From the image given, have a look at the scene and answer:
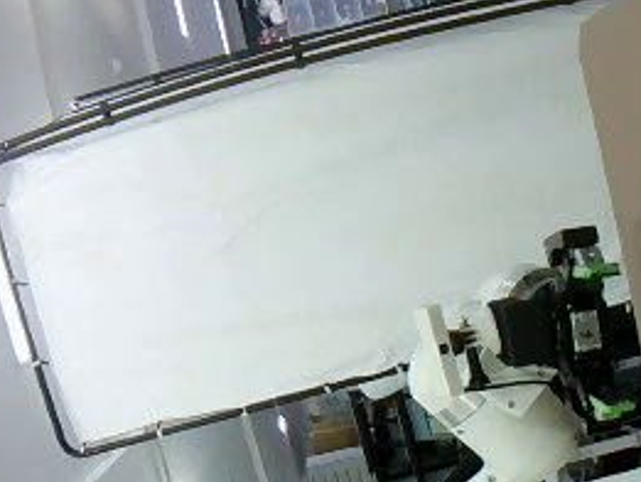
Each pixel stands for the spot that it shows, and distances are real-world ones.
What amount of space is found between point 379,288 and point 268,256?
315 millimetres

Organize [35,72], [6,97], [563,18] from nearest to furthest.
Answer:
1. [563,18]
2. [6,97]
3. [35,72]

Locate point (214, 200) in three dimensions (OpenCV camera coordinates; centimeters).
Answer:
(-29.3, -11.6, 242.5)

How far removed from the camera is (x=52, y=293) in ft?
8.20

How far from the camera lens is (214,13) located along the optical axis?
750.3cm

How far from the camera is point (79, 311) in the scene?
2492 mm

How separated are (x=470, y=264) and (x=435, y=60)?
56.1 centimetres

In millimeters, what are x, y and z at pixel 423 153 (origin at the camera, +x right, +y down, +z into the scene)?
(271, -236, 2337)

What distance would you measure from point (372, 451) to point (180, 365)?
384.2cm

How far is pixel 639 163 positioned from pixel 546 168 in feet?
5.01

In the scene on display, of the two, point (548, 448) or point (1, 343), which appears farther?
point (1, 343)

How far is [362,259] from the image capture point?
2369 millimetres

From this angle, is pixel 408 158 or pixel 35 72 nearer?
pixel 408 158

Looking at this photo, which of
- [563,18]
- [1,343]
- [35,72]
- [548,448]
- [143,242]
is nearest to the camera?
[548,448]

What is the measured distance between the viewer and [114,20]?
5408 millimetres

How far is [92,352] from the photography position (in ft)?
8.19

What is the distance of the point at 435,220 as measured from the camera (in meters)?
2.34

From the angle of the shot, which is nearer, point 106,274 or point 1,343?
point 106,274

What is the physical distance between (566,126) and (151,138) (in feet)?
3.75

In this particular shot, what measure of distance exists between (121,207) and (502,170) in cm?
106.1

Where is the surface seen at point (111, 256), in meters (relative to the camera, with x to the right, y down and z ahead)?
(-0.598, 0.034, 2.474)

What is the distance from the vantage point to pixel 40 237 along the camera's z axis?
8.200 feet

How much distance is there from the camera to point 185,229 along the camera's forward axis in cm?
244.0
